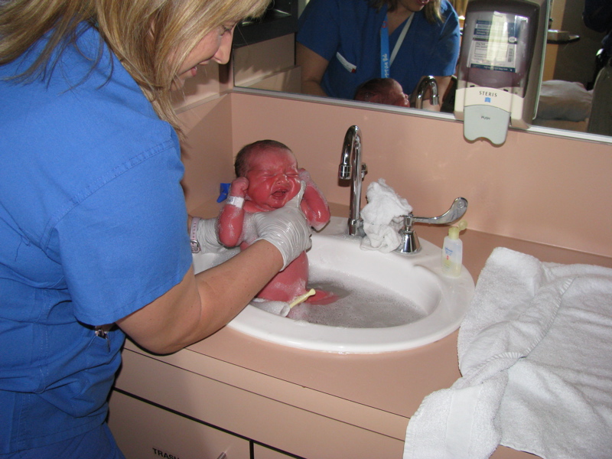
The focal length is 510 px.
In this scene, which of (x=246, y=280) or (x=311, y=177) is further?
(x=311, y=177)

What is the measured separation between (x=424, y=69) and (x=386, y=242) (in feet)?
1.56

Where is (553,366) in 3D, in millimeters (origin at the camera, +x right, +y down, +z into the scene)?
(457, 252, 951)

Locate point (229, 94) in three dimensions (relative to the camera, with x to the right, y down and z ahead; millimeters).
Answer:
(-237, -416, 1587)

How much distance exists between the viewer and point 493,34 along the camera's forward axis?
1.18 metres

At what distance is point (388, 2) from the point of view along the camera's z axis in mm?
1376

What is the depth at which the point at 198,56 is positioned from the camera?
805 millimetres

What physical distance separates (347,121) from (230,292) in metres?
0.71

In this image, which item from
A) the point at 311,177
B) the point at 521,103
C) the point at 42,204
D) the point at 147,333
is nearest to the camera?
the point at 42,204

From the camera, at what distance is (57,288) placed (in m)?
0.78

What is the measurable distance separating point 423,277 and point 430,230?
9.0 inches

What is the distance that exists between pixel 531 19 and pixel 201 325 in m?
0.96

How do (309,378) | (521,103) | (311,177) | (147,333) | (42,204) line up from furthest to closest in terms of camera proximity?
1. (311,177)
2. (521,103)
3. (309,378)
4. (147,333)
5. (42,204)

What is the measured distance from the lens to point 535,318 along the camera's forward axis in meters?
1.04

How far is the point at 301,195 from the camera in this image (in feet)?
4.46

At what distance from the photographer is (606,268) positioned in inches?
47.3

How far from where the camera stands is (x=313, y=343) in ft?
3.27

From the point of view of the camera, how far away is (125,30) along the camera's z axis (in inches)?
28.0

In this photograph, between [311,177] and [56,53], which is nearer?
[56,53]

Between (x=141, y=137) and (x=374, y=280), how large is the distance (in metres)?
0.85

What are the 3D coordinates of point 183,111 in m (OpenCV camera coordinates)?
(-0.33, -0.32, 1.41)

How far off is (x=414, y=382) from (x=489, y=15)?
0.83 metres

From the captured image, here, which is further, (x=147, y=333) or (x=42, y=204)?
(x=147, y=333)
